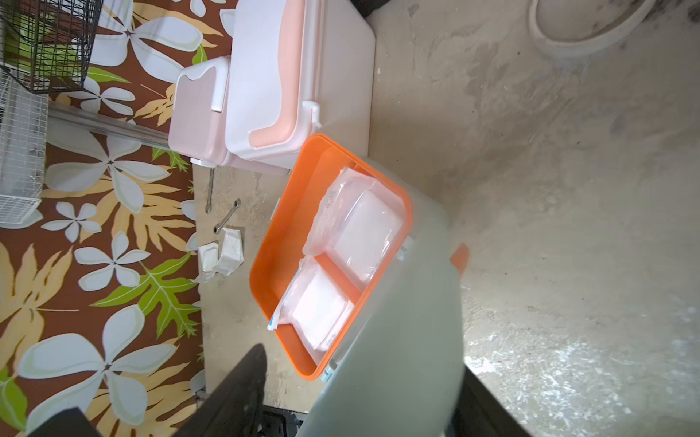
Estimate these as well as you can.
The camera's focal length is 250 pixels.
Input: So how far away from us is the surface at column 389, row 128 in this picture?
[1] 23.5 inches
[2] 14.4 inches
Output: [2] 14.4 inches
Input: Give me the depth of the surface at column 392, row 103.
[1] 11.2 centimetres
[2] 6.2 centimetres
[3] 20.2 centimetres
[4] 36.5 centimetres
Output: [4] 36.5 centimetres
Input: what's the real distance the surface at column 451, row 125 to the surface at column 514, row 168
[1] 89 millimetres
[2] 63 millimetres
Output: [1] 89 millimetres
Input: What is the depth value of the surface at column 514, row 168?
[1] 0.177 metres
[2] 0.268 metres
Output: [2] 0.268 metres
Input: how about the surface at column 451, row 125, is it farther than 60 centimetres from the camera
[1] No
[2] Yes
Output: [1] No
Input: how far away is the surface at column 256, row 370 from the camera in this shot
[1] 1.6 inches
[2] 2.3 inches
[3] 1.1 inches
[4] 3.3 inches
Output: [4] 3.3 inches
